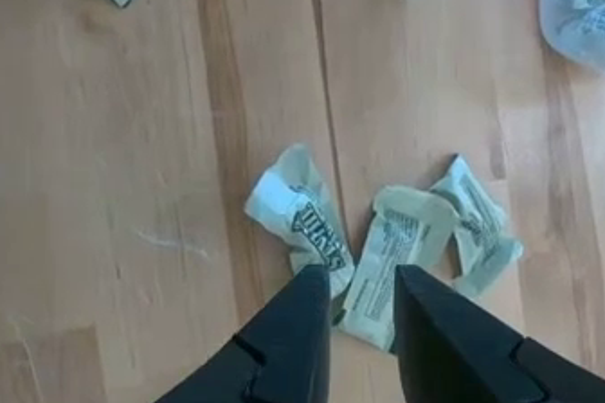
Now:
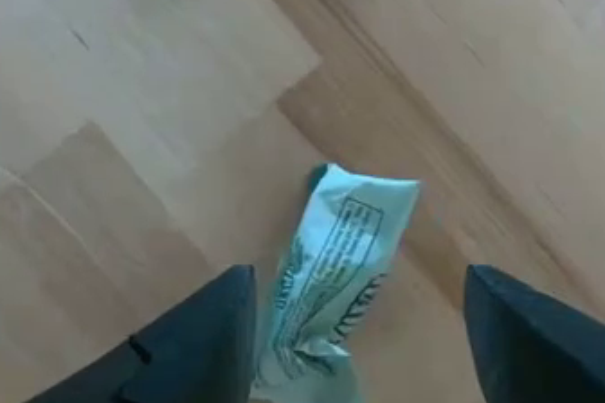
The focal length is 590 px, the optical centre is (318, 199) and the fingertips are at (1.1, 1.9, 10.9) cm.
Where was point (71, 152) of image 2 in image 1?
[70, 340]
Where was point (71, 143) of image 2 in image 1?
[74, 334]
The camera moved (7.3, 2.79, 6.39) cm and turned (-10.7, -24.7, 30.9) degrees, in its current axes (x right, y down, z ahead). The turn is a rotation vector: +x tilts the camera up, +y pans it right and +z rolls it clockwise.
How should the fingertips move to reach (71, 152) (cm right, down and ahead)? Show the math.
Match in image 1: (70, 340)
Lens distortion: small
Without the rotation = (70, 340) rotated by (10.7, 24.7, -30.9) degrees = (399, 259)
Parallax in x = 399 − 71 = 328 px
Pixels from centre = 399 − 318 = 81 px
Depth = (focal length × move right − pixels from centre × move ahead) / parallax = (590 × 7.3 − 81 × 6.39) / 328 = (4307 − 517.59) / 328 = 3789.41 / 328 = 11.6 cm
Right of the camera = (x − centre x) × depth / focal length = (71 − 318) × 11.6 / 590 = -4.9 cm
Down from the camera = (y − centre y) × depth / focal length = (152 − 199) × 11.6 / 590 = -0.9 cm
From the fingertips = (right, down, depth) − fingertips = (-4.9, -0.9, 11.6) − (1.1, 1.9, 10.9) = (-6.0, -2.8, 0.7) cm
Would closing now pinch that exact spot? no
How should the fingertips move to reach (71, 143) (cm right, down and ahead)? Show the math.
Match in image 1: (74, 334)
Lens distortion: small
Without the rotation = (74, 334) rotated by (10.7, 24.7, -30.9) degrees = (399, 253)
Parallax in x = 399 − 71 = 328 px
Pixels from centre = 399 − 318 = 81 px
Depth = (focal length × move right − pixels from centre × move ahead) / parallax = (590 × 7.3 − 81 × 6.39) / 328 = (4307 − 517.59) / 328 = 3789.41 / 328 = 11.6 cm
Right of the camera = (x − centre x) × depth / focal length = (71 − 318) × 11.6 / 590 = -4.9 cm
Down from the camera = (y − centre y) × depth / focal length = (143 − 199) × 11.6 / 590 = -1.1 cm
From the fingertips = (right, down, depth) − fingertips = (-4.9, -1.1, 11.6) − (1.1, 1.9, 10.9) = (-6.0, -3.0, 0.7) cm
Would closing now pinch that exact spot? no
